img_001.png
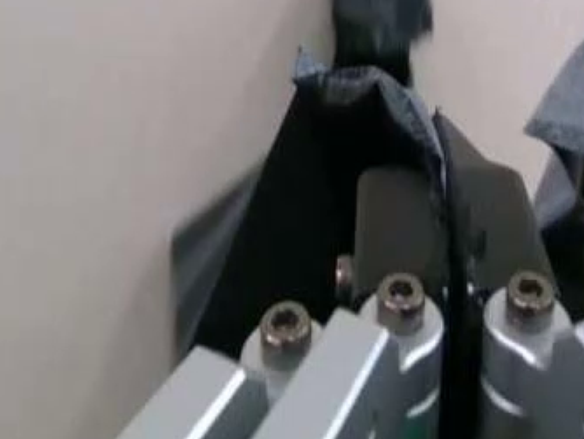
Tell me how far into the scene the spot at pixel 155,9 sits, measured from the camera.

Roughly 0.327 m.

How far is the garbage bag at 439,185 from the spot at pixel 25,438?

Roughly 0.320 m.

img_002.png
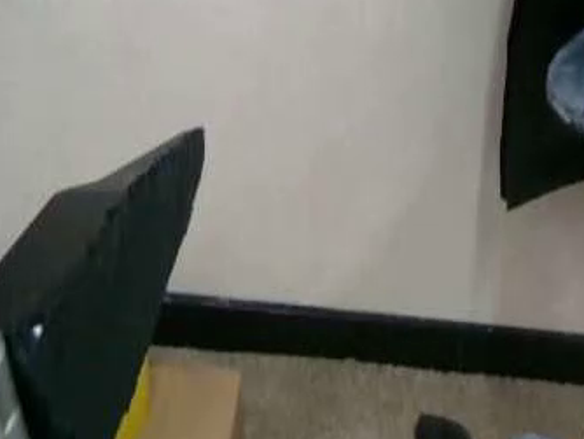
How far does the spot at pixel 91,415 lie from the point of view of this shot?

Roughly 0.087 m.

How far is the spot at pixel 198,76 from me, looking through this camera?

Roughly 0.529 m.

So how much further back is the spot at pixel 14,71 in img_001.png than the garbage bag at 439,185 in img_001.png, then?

Roughly 0.196 m.

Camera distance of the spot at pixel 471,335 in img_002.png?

Roughly 0.623 m.

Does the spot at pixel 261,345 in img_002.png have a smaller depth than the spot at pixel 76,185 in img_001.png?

Nope.

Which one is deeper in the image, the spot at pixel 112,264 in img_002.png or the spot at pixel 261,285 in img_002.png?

The spot at pixel 261,285 in img_002.png.

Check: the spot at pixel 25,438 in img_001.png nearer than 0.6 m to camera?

Yep.

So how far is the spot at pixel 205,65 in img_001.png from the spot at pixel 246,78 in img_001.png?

Roughly 0.025 m.

